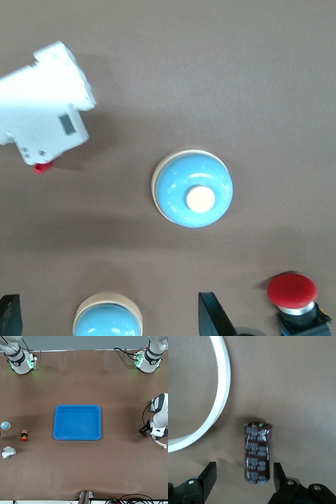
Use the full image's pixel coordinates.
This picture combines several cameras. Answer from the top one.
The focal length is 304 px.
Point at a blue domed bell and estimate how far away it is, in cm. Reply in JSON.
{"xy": [107, 330], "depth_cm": 25.2}
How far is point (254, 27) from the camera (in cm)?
22.3
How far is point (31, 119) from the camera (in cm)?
20.8
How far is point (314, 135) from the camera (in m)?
0.24
